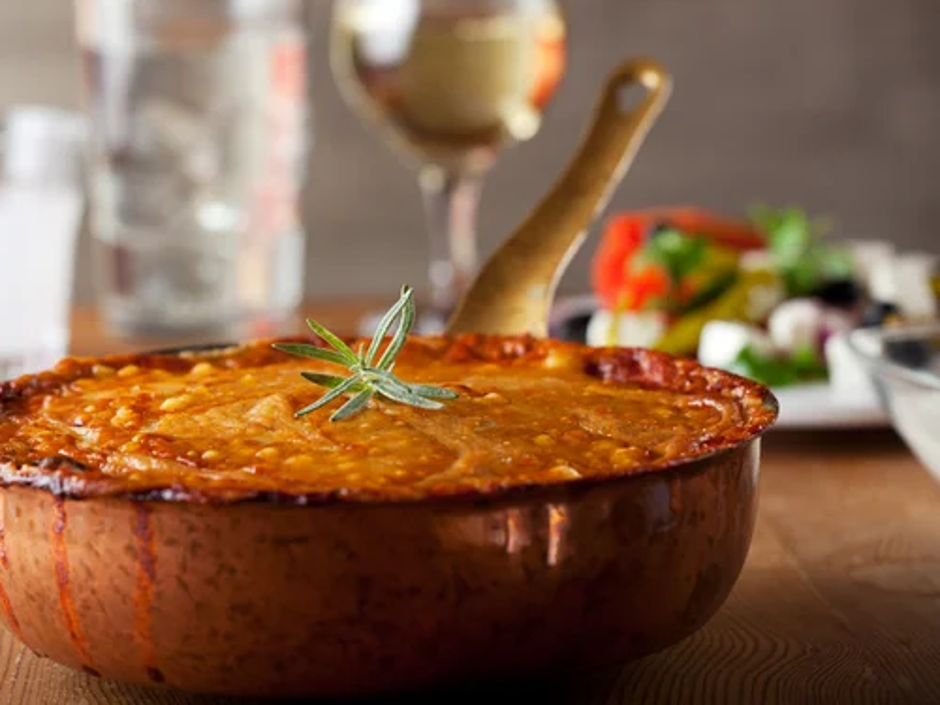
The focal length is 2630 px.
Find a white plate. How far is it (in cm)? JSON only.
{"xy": [792, 397], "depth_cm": 78.6}
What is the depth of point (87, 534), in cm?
51.3
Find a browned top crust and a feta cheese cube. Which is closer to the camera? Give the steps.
Browned top crust: pixel (369, 448), depth: about 53.3 cm
Feta cheese cube: pixel (730, 343), depth: about 83.5 cm
Depths: 53.3 < 83.5
Answer: browned top crust
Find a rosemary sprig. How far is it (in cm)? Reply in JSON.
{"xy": [367, 365], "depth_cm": 57.3}
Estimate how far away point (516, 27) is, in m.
0.979
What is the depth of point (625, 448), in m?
0.543
